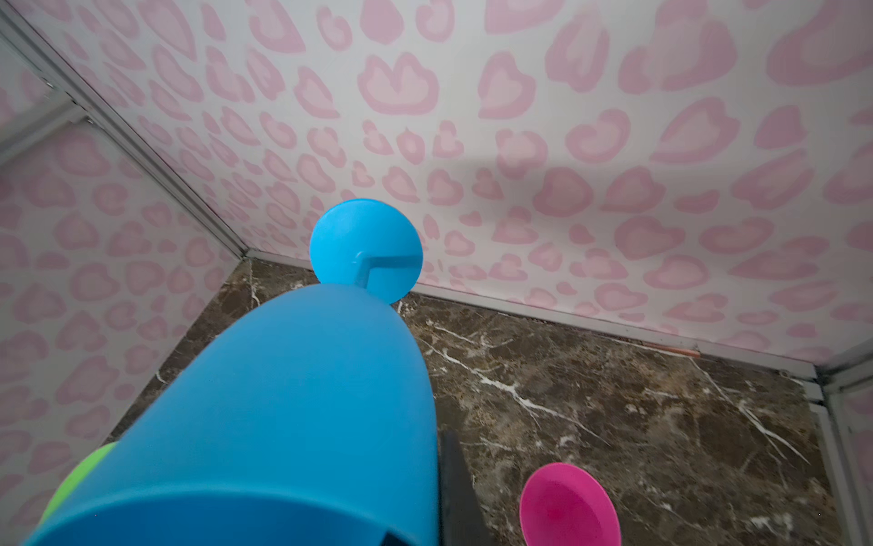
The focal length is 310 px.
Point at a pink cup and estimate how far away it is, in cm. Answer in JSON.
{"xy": [565, 513], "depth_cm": 33.3}
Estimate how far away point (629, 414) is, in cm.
44.6
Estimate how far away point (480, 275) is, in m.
0.571
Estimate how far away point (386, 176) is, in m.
0.461
